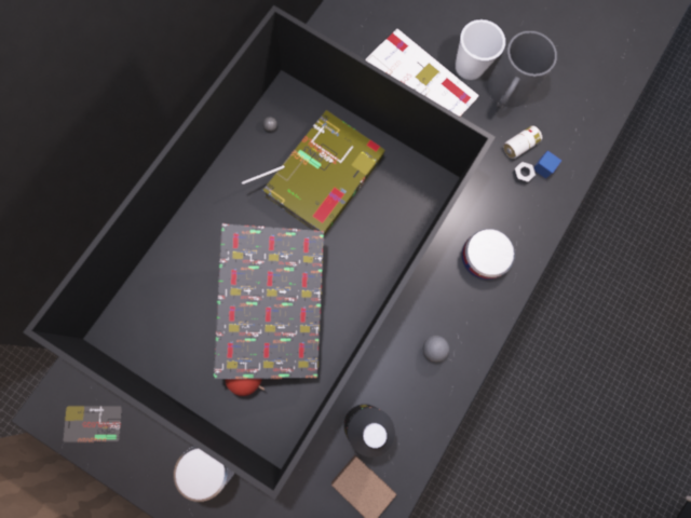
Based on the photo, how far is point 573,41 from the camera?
3.487 ft

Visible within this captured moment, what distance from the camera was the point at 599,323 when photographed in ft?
5.964

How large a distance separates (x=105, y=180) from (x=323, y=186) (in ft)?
2.058

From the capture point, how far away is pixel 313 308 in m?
0.854

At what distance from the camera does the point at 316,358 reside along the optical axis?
2.800ft

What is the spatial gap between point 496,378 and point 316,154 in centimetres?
112.8

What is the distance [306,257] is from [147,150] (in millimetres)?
729

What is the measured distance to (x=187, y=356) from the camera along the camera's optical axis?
893 mm

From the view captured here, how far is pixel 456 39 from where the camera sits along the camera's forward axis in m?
1.049

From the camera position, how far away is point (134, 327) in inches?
35.34

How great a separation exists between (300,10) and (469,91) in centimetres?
95.0

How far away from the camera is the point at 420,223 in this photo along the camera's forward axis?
3.161 ft

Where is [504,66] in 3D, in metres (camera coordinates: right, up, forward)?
(0.276, 0.334, 0.944)

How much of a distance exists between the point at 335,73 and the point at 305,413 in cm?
56.4

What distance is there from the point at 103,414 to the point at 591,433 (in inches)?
58.75

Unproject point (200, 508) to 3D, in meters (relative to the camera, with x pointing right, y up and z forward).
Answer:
(-0.226, -0.389, 0.848)

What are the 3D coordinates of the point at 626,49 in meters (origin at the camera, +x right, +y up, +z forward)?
(0.550, 0.411, 1.066)

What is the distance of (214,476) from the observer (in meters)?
0.757
